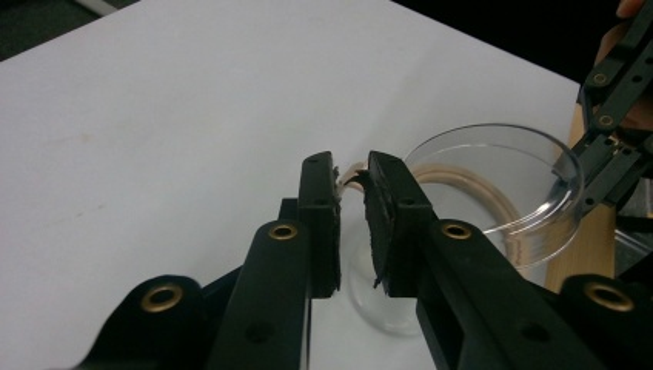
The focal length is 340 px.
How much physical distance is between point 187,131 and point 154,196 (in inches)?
2.69

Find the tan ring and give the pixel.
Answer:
(347, 170)

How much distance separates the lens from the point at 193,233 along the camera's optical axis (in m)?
0.240

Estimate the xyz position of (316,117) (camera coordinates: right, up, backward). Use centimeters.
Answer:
(-1.0, 6.6, -32.9)

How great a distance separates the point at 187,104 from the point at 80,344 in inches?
8.06

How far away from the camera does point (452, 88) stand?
39.5 cm

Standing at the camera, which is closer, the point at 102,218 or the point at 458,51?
the point at 102,218

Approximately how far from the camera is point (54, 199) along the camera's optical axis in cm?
23.6

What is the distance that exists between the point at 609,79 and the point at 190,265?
0.894 ft

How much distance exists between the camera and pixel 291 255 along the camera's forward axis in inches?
2.72

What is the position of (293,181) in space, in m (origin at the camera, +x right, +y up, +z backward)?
(-0.028, 0.004, -0.281)

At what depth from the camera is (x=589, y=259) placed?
0.289 meters

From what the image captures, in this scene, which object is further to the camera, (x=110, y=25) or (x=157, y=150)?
(x=110, y=25)

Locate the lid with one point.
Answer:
(507, 191)

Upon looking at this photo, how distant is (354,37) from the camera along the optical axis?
1.385 ft

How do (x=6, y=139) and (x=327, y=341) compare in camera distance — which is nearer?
(x=327, y=341)

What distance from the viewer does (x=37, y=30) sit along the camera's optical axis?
103.9 cm

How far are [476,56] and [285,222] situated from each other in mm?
458

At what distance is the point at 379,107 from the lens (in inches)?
13.93
